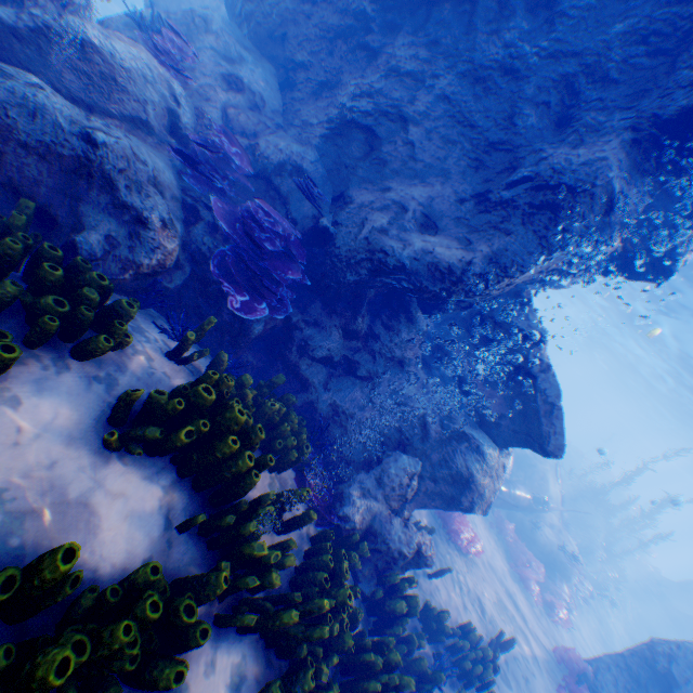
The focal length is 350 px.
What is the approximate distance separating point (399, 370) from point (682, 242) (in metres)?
5.69

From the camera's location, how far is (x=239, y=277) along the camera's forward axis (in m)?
5.44

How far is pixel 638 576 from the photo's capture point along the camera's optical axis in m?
26.7

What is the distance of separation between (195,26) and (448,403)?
10.5 metres

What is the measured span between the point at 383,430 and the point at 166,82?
23.9 feet

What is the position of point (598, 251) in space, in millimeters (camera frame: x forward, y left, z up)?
(5863, -4260, 1603)

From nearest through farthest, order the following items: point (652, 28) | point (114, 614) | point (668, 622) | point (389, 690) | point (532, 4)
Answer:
point (114, 614)
point (389, 690)
point (652, 28)
point (532, 4)
point (668, 622)

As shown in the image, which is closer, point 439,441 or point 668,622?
point 439,441

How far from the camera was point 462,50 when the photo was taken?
6398 millimetres

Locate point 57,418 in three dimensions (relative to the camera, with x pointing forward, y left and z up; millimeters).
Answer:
(2754, 2293, -572)

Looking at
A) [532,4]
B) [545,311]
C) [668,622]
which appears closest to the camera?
[532,4]

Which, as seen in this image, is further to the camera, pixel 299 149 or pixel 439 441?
pixel 299 149

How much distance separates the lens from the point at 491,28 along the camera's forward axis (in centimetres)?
617

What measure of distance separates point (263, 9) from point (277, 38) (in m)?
0.64

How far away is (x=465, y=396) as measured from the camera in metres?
7.61

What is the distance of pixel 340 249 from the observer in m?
6.17

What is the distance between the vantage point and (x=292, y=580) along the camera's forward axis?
13.1 ft

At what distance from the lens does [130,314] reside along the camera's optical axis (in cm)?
349

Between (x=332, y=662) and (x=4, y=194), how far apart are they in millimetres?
6080

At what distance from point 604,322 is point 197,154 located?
123 ft

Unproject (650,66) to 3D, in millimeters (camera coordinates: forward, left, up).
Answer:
(5359, -4698, 4329)

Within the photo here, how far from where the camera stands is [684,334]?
20.8m

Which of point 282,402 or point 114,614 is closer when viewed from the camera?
point 114,614
